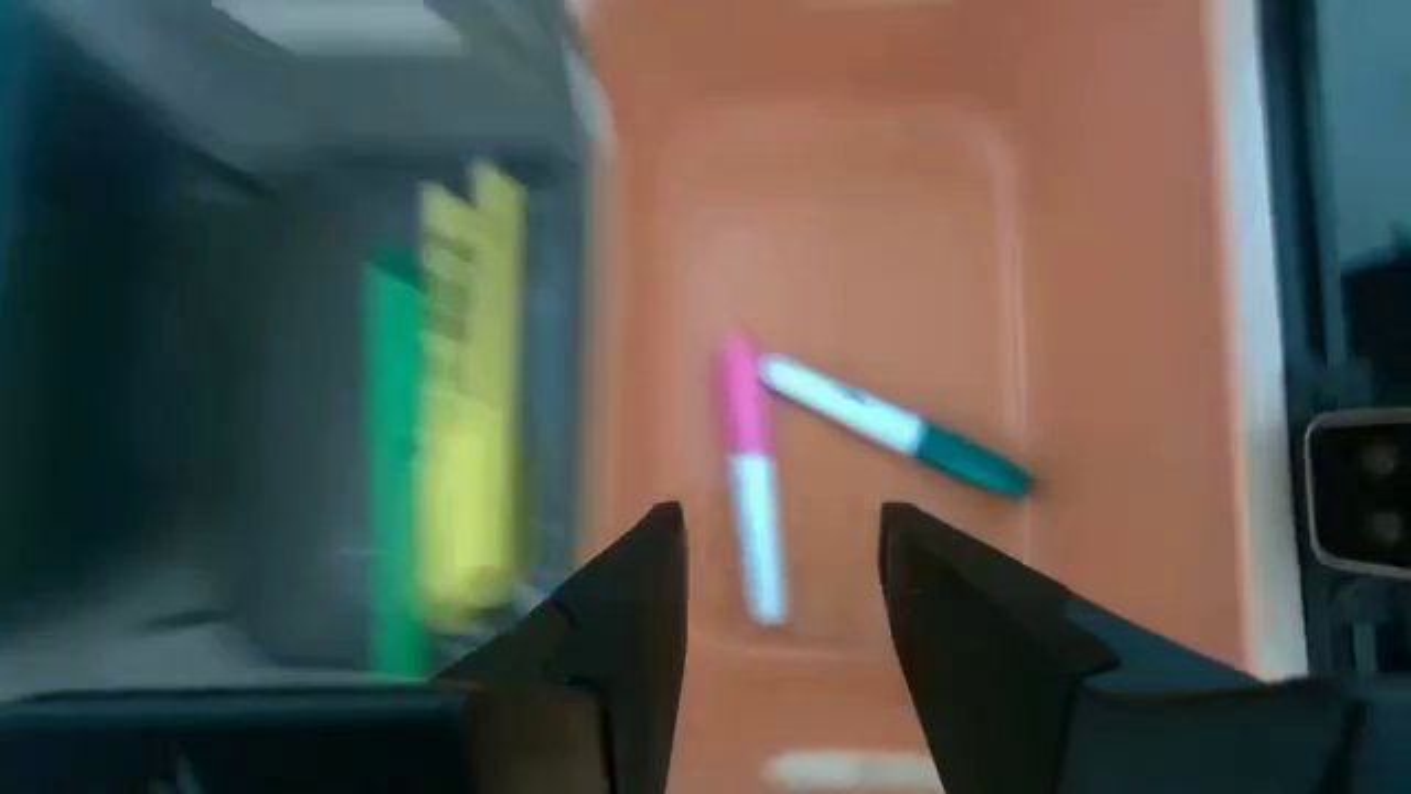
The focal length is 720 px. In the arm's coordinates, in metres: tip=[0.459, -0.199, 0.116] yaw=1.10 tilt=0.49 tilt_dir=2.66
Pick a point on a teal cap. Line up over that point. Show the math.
Teal cap: at (973, 459)
Spot straight below the gripper: (744, 515)
Error right in the picture ≈ 0.069 m
Error up in the picture ≈ 0.016 m
Picture right, in the arm's axes = (cos(yaw), sin(yaw)) = (cos(1.10), sin(1.10)) = (0.454, 0.891)
Picture up, in the arm's axes = (-sin(yaw), cos(yaw)) = (-0.891, 0.454)
Move = error right × picture right + error up × picture up = 0.069 × (0.454, 0.891) + 0.016 × (-0.891, 0.454) = (0.017, 0.069) m
New position = tip + move = (0.459, -0.199) + (0.017, 0.069) = (0.476, -0.130) m
Length of the move = √(0.017² + 0.069²) = 0.071 m
Lined up to begin with (within 0.02 m)? 0.071 ≥ 0.02, so no
